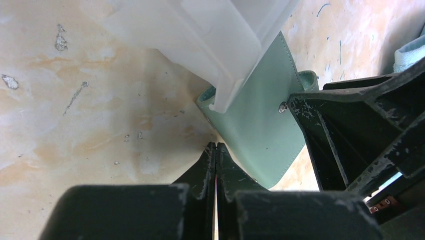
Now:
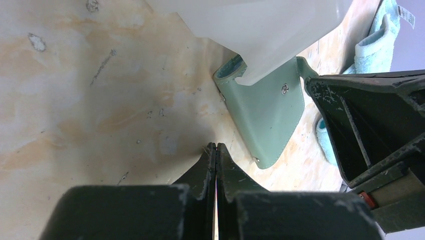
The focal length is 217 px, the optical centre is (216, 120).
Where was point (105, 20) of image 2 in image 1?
[75, 56]
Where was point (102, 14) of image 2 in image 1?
[72, 51]
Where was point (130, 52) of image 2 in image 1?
[102, 83]
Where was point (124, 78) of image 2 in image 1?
[97, 106]
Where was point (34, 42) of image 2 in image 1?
[8, 82]
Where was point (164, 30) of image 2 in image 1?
[137, 59]
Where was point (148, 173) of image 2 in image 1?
hidden
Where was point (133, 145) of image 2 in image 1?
[110, 166]
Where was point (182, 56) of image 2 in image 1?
[160, 82]
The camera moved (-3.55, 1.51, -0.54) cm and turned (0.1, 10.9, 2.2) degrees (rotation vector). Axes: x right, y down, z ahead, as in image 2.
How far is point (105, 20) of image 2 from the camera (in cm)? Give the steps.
In image 1: (75, 56)
Lens distortion: small
Corrected for the turn = (75, 56) rotated by (-0.1, -10.9, -2.2) degrees = (4, 53)
Parallax in x = 4 - 105 = -101 px
Pixels from centre = 4 - 216 = -212 px
Depth = (focal length · move right - pixels from centre · move ahead) / parallax = (217 · (-3.55) - (-212) · (-0.54)) / (-101) = (-770.35 - 114.48) / (-101) = -884.83 / (-101) = 8.8 cm
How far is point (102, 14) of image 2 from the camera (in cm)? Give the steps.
In image 1: (72, 51)
Lens distortion: small
Corrected for the turn = (72, 51) rotated by (-0.1, -10.9, -2.2) degrees = (0, 47)
Parallax in x = 0 - 102 = -102 px
Pixels from centre = 0 - 216 = -216 px
Depth = (focal length · move right - pixels from centre · move ahead) / parallax = (217 · (-3.55) - (-216) · (-0.54)) / (-102) = (-770.35 - 116.64) / (-102) = -886.99 / (-102) = 8.7 cm
